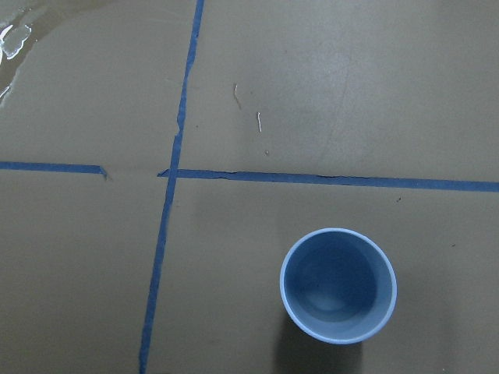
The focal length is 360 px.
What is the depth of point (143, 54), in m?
0.454
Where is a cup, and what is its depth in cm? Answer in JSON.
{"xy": [338, 282], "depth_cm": 33.5}
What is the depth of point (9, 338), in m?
0.377
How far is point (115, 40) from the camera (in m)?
0.467
